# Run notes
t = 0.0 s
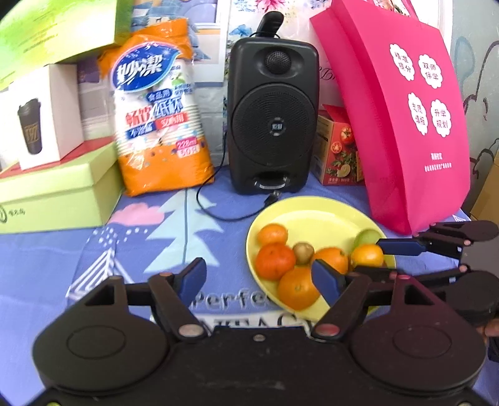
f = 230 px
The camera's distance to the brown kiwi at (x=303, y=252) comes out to 269 mm.
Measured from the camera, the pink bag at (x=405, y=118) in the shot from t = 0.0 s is 306 mm away.
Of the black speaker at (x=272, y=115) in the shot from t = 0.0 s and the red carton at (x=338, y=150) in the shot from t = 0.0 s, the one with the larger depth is the red carton.
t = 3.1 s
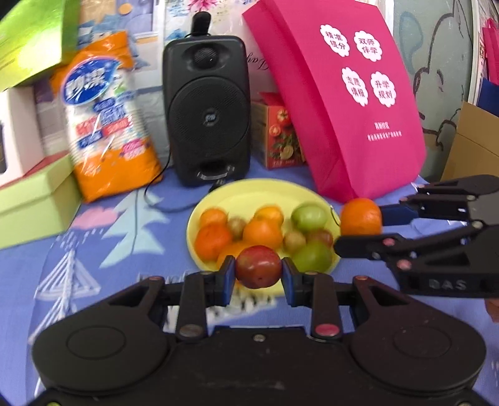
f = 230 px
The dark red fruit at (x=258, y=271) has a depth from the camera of 137 mm.
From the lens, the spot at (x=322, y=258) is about 240 mm away.
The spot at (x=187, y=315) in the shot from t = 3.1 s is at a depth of 67 mm.
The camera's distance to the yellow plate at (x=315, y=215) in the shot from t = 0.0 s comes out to 360 mm.
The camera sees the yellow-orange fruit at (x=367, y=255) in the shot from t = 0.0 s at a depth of 239 mm.
